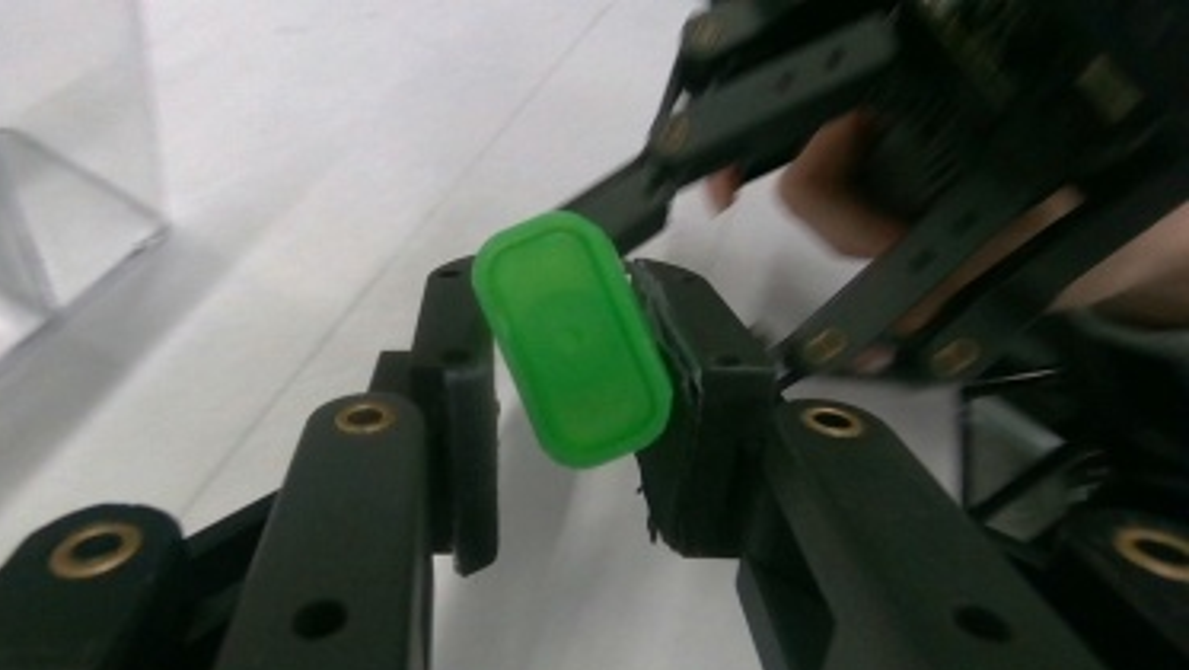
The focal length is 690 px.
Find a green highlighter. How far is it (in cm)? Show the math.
Location: (553, 288)
Opposite edges: (525, 225), (623, 453)
Size in the image = √((623 - 525)² + (453 - 225)²) = 248 px
True size ≈ 3.1 cm
Distance = focal length × true size / size in the image = 690 × 3.1 / 248 = 8.6 cm
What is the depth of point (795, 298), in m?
0.264
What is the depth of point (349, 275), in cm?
20.3
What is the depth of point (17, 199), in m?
0.139
